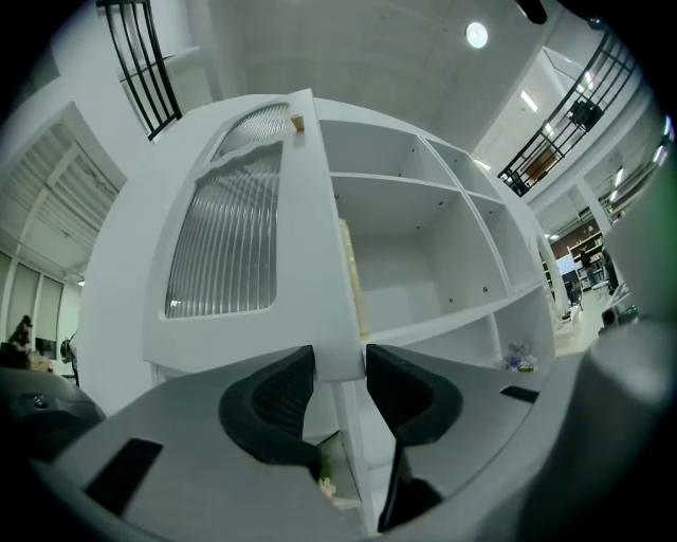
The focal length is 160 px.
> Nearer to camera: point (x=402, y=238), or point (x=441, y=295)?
Point (x=441, y=295)
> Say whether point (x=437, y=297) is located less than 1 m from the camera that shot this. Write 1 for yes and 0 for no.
1
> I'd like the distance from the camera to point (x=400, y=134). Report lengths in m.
0.482 m
